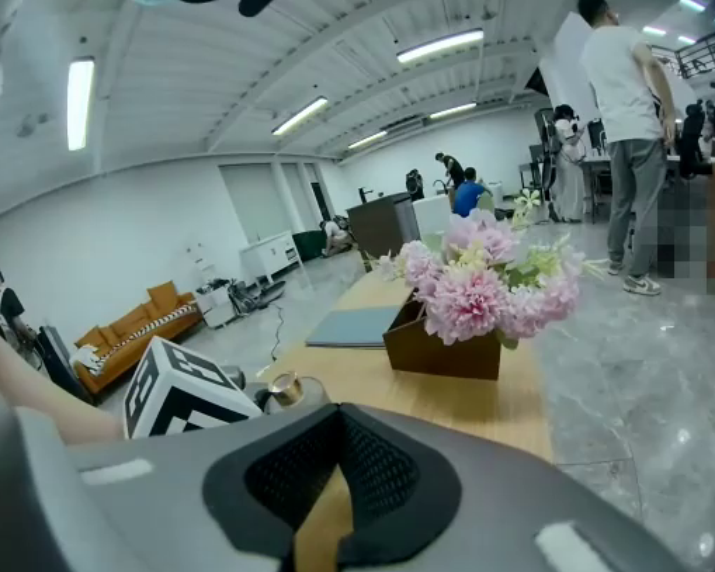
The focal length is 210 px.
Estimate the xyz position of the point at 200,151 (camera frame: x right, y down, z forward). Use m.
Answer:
(-2.587, -2.339, 2.726)

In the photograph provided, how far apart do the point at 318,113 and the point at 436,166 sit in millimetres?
3287

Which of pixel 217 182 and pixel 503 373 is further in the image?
pixel 217 182

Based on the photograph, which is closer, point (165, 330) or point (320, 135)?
point (165, 330)

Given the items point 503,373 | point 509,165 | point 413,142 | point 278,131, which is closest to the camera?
point 503,373

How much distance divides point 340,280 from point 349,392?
2248 millimetres

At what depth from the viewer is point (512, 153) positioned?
14.014 ft

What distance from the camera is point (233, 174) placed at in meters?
3.675

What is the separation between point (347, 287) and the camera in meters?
2.214

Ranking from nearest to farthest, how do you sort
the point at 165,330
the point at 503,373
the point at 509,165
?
the point at 503,373, the point at 165,330, the point at 509,165

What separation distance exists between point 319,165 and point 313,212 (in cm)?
138.6

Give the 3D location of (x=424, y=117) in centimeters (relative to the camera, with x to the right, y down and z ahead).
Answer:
(171.2, -415.7, 445.1)

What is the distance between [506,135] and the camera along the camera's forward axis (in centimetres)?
414.2

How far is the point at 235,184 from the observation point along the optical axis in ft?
12.151

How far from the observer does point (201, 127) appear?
2342 millimetres

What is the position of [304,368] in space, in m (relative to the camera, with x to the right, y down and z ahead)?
(-0.106, 0.166, 0.395)

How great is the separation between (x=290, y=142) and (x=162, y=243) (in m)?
3.334

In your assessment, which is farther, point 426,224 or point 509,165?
point 509,165

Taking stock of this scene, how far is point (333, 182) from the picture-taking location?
5.750 m

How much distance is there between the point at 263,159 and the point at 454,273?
535.7cm

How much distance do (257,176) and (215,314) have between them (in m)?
3.458

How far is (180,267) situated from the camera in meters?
2.649

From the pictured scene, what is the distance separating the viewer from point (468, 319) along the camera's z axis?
6.09 inches
